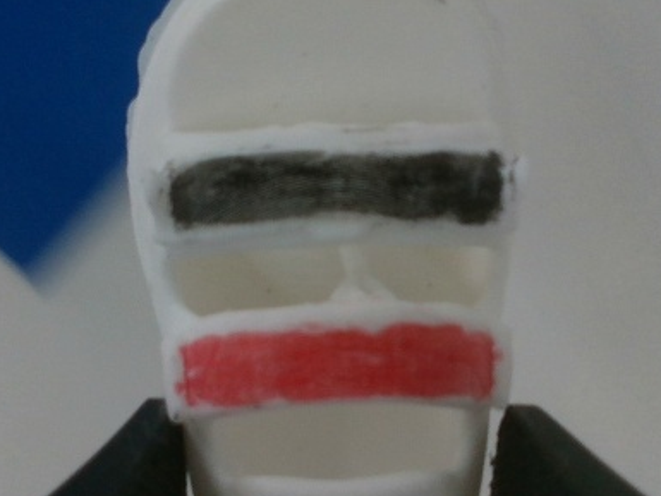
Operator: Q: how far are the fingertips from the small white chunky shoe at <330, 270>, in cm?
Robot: Distance is 4.0 centimetres.
